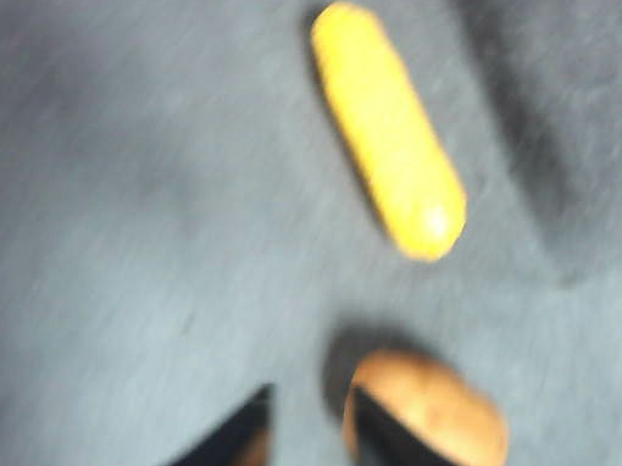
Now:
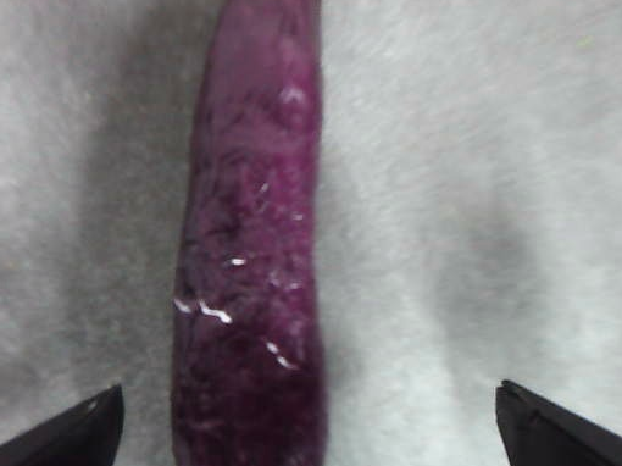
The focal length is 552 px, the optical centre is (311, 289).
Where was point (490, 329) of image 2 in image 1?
[89, 343]
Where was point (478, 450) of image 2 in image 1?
[87, 424]
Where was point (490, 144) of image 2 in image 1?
[77, 220]
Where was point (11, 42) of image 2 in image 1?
out of view
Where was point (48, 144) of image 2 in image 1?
out of view
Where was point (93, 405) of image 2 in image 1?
on the gripper
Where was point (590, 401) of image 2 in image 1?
[163, 380]
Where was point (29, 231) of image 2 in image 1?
out of view
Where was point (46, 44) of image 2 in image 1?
out of view
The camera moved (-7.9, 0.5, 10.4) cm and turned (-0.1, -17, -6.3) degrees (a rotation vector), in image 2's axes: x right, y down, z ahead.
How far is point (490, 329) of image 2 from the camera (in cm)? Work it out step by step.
Match in image 1: (89, 343)
Lens distortion: small
Corrected for the turn = (89, 343) rotated by (0.1, 17, 6.3) degrees = (259, 324)
Parallax in x = 259 - 490 = -231 px
Pixels from centre = 259 - 311 = -52 px
Depth = (focal length × move right - pixels from centre × move ahead) / parallax = (552 × (-7.9) - (-52) × 10.4) / (-231) = (-4360.8 - (-540.8)) / (-231) = -3820 / (-231) = 16.5 cm
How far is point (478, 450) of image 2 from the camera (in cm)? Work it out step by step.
Match in image 1: (87, 424)
Lens distortion: small
Corrected for the turn = (87, 424) rotated by (0.1, 17, 6.3) degrees = (250, 398)
Parallax in x = 250 - 478 = -228 px
Pixels from centre = 250 - 311 = -61 px
Depth = (focal length × move right - pixels from centre × move ahead) / parallax = (552 × (-7.9) - (-61) × 10.4) / (-228) = (-4360.8 - (-634.4)) / (-228) = -3726.4 / (-228) = 16.3 cm
